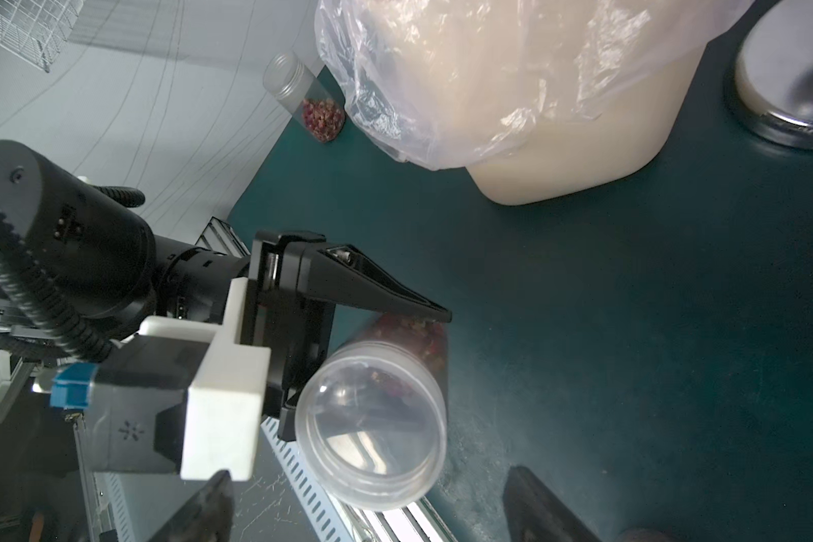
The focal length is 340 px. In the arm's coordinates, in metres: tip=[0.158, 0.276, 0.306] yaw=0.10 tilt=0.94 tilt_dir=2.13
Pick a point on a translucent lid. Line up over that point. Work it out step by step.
Translucent lid: at (386, 380)
Going straight down, the gripper lands at: (422, 475)
Offset right in the image ≈ -0.008 m
Offset up in the image ≈ 0.032 m
Image right, in the arm's axes = (cos(yaw), sin(yaw)) = (cos(0.10), sin(0.10)) = (0.995, 0.100)
Image up, in the arm's axes = (-sin(yaw), cos(yaw)) = (-0.100, 0.995)
Move = offset right × image right + offset up × image up = -0.008 × (0.995, 0.100) + 0.032 × (-0.100, 0.995) = (-0.011, 0.031) m
Target = tip + move = (0.158, 0.276) + (-0.011, 0.031) = (0.147, 0.307) m
Length of the move = √((-0.011)² + 0.031²) = 0.033 m
Lined up to begin with (within 0.02 m)? 0.033 ≥ 0.02, so no
